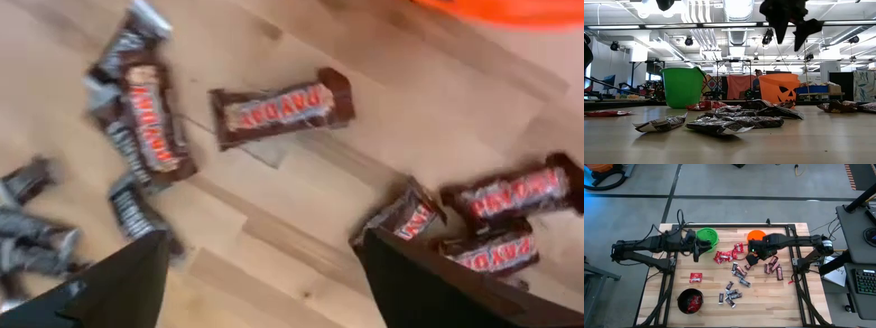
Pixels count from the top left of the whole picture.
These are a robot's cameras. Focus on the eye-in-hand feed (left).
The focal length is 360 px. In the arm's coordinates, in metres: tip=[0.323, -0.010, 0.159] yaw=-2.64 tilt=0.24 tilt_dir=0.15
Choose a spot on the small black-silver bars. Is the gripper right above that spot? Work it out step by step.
Small black-silver bars: pixel (7, 228)
Where the gripper would land: (307, 151)
Gap right in the picture ≈ -0.253 m
Gap up in the picture ≈ -0.074 m
Picture right, in the arm's axes = (cos(yaw), sin(yaw)) = (cos(-2.64), sin(-2.64)) = (-0.877, -0.481)
Picture up, in the arm's axes = (-sin(yaw), cos(yaw)) = (0.481, -0.877)
Move = gap right × picture right + gap up × picture up = -0.253 × (-0.877, -0.481) + (-0.074) × (0.481, -0.877) = (0.186, 0.187) m
Target = tip + move = (0.323, -0.010) + (0.186, 0.187) = (0.509, 0.177) m
Distance to move = √(0.186² + 0.187²) = 0.264 m
Lined up (within 0.02 m)? 0.264 ≥ 0.02, so no
